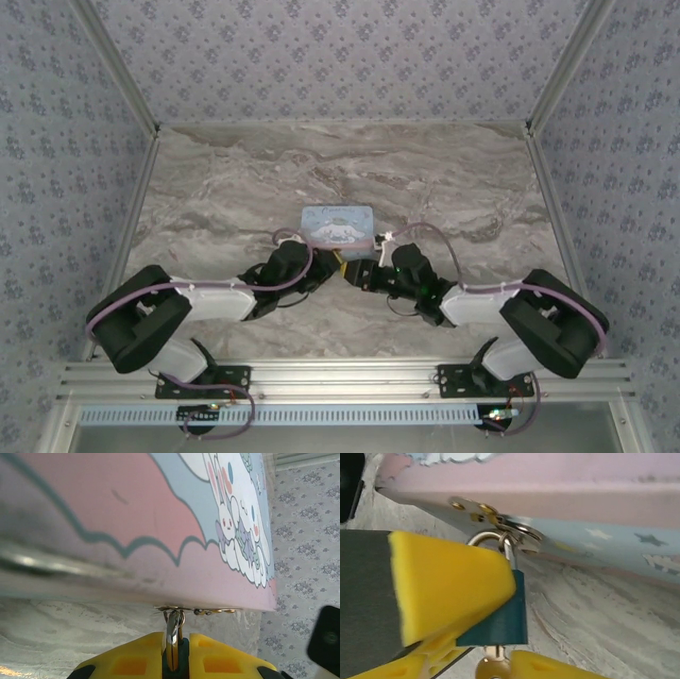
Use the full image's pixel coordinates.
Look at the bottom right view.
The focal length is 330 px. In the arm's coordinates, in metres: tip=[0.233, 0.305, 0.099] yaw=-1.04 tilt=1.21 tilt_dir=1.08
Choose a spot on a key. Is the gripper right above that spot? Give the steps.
Key: pixel (491, 678)
Going straight down, the gripper lands at: (508, 670)
Offset right in the image ≈ -0.007 m
Offset up in the image ≈ -0.002 m
Image right, in the arm's axes = (cos(yaw), sin(yaw)) = (cos(-1.04), sin(-1.04)) = (0.506, -0.862)
Image up, in the arm's axes = (-sin(yaw), cos(yaw)) = (0.862, 0.506)
Move = offset right · image right + offset up · image up = -0.007 · (0.506, -0.862) + (-0.002) · (0.862, 0.506) = (-0.005, 0.005) m
Target = tip + move = (0.233, 0.305) + (-0.005, 0.005) = (0.228, 0.310) m
Length of the move = √((-0.005)² + 0.005²) = 0.007 m
Lined up (within 0.02 m)? 0.007 < 0.02, so yes
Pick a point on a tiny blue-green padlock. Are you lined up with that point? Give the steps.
Tiny blue-green padlock: pixel (498, 616)
Going straight down, the gripper lands at: (508, 670)
Offset right in the image ≈ 0.002 m
Offset up in the image ≈ 0.016 m
Image right, in the arm's axes = (cos(yaw), sin(yaw)) = (cos(-1.04), sin(-1.04)) = (0.506, -0.862)
Image up, in the arm's axes = (-sin(yaw), cos(yaw)) = (0.862, 0.506)
Move = offset right · image right + offset up · image up = 0.002 · (0.506, -0.862) + 0.016 · (0.862, 0.506) = (0.015, 0.006) m
Target = tip + move = (0.233, 0.305) + (0.015, 0.006) = (0.248, 0.311) m
Length of the move = √(0.015² + 0.006²) = 0.016 m
Lined up (within 0.02 m)? 0.016 < 0.02, so yes
